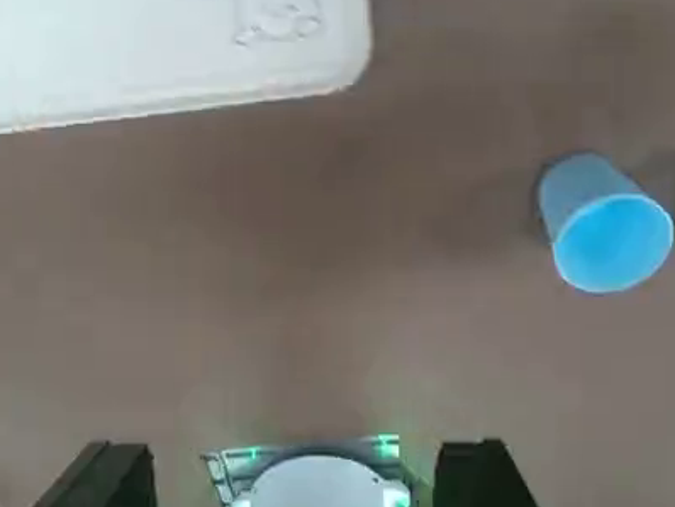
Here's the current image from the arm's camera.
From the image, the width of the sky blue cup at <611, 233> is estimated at 0.072 meters.
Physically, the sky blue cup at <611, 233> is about 0.102 meters in length.
